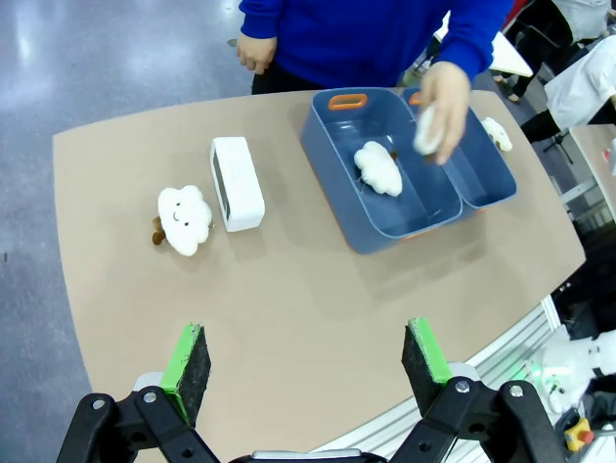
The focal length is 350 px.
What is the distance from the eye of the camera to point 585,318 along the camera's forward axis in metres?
1.842

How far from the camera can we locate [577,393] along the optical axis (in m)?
0.692

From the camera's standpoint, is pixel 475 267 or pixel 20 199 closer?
pixel 475 267

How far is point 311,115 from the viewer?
555 millimetres

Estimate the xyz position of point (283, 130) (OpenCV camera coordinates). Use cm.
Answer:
(-4.5, -18.3, 62.5)

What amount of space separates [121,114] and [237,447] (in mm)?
1621

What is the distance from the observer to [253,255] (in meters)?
0.516

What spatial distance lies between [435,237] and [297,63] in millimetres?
471

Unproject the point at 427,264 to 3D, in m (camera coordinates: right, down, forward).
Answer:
(0.216, 0.060, 0.613)

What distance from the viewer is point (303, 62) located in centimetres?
71.0

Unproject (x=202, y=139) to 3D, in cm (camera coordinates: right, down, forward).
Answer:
(-17.7, -15.5, 56.6)

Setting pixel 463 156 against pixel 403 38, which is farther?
pixel 463 156

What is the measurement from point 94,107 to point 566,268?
6.629ft

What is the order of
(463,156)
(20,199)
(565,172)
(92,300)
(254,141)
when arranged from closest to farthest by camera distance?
(92,300) < (254,141) < (463,156) < (20,199) < (565,172)

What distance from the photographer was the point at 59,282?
113.1cm

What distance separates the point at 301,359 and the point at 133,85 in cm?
171.1

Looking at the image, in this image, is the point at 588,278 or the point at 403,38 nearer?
the point at 403,38

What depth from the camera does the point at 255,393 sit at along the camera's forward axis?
1.439 feet

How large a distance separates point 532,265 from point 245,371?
0.677 meters

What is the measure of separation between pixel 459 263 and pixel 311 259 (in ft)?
0.988

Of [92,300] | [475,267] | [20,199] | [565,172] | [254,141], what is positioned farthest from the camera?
[565,172]

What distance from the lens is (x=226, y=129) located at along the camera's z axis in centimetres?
58.9

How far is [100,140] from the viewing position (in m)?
0.504
